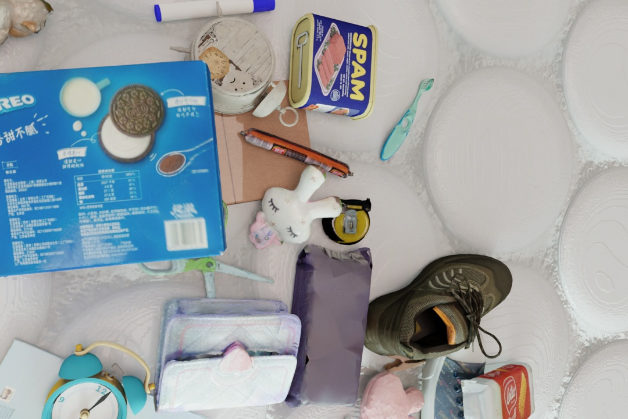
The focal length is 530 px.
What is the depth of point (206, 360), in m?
0.582
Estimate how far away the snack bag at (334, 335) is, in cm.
66.7
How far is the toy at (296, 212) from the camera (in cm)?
64.4
